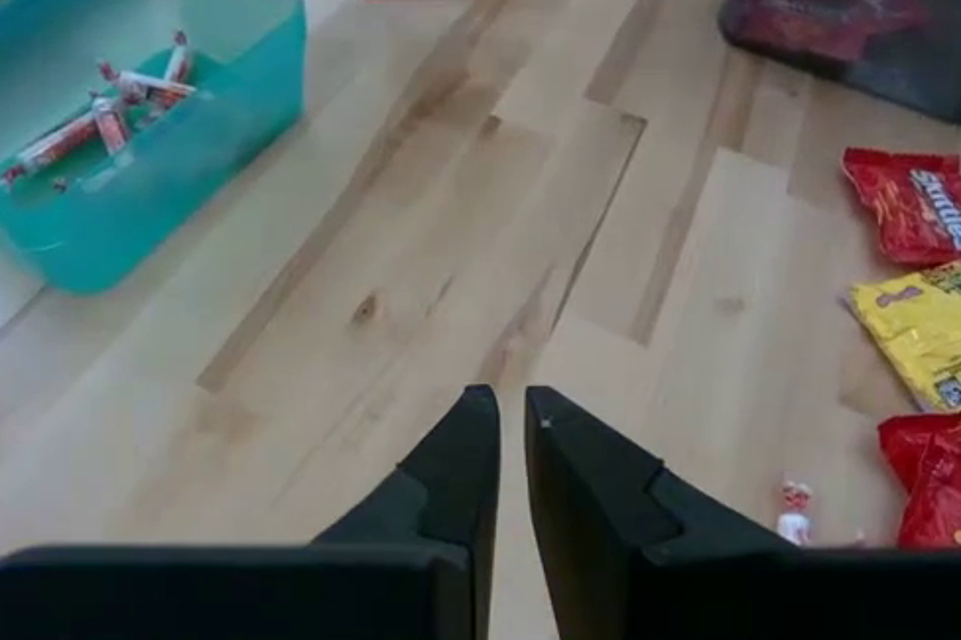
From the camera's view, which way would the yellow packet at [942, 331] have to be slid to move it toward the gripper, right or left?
left
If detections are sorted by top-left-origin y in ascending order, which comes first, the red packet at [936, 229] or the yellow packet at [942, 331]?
the red packet
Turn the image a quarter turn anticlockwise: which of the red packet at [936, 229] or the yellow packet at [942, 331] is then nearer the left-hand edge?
the red packet
